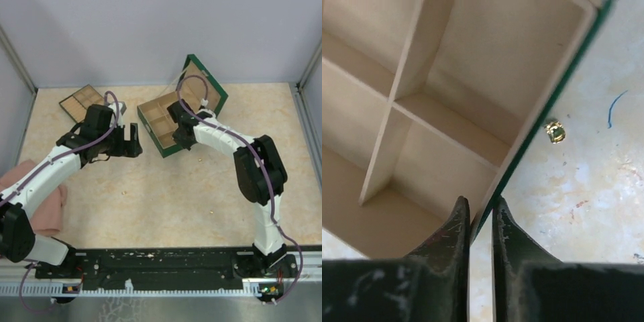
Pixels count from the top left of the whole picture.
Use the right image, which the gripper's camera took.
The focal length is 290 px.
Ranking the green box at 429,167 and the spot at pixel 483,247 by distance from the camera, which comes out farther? The green box at 429,167.
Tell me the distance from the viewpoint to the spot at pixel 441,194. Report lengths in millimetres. 199 mm.
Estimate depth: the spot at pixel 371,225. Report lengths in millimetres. 183 mm.
